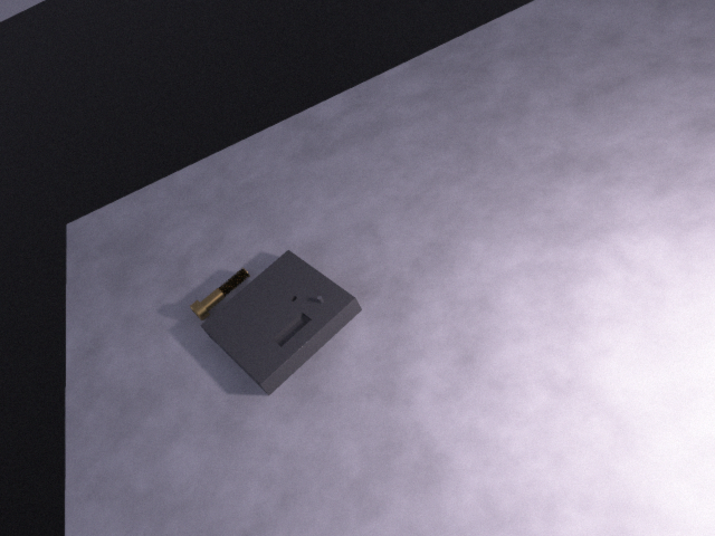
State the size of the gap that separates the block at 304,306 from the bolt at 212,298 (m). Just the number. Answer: 0.021
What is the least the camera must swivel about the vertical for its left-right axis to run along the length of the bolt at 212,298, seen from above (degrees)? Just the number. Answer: 40
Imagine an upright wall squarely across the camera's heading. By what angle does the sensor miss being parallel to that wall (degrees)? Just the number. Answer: 44
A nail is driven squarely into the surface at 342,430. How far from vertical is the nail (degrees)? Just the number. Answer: 0
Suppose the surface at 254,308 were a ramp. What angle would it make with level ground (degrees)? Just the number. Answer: 0
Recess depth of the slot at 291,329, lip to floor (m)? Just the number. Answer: 0.006
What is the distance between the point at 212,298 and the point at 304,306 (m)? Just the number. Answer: 0.137
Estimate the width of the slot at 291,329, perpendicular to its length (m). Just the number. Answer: 0.018
